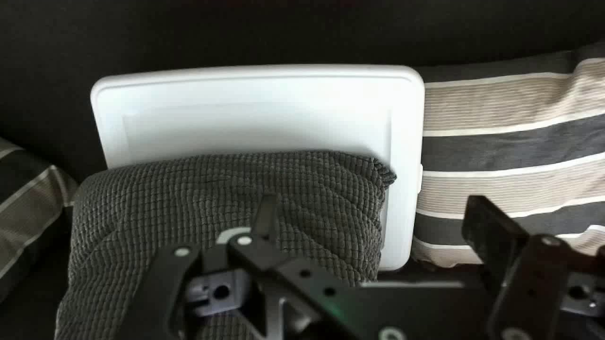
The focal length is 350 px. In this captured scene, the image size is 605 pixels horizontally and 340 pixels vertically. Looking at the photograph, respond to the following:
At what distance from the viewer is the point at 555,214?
628 mm

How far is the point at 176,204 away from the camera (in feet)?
1.76

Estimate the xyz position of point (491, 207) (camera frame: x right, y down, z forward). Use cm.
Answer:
(7.7, 1.5, 14.3)

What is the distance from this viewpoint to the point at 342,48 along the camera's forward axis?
2.230 ft

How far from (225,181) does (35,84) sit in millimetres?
521

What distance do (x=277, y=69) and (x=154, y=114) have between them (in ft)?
0.75

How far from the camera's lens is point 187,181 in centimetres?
55.4

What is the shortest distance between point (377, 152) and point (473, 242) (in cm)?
46.7

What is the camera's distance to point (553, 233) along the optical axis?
0.65 metres

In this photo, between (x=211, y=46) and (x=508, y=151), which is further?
(x=211, y=46)

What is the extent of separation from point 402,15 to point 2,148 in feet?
2.86

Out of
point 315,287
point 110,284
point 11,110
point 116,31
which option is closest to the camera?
point 315,287

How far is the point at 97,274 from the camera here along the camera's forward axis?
1.733ft

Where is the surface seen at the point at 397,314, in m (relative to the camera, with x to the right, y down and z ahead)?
(0.022, 0.033, 0.081)

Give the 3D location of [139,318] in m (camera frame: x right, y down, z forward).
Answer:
(-0.039, 0.035, 0.082)

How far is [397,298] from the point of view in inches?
3.62

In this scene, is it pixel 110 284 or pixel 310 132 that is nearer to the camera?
pixel 110 284

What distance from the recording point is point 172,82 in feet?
1.90

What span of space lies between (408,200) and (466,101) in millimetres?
201

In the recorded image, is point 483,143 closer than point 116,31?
Yes

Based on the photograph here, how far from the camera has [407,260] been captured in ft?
2.31

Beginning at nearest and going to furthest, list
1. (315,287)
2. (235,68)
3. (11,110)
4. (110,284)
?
(315,287)
(110,284)
(235,68)
(11,110)

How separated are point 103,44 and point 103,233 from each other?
0.39m
